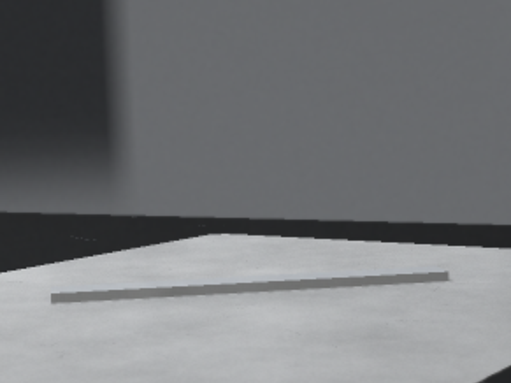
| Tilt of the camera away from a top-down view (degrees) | 85 |
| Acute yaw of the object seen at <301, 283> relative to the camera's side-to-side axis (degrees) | 9 |
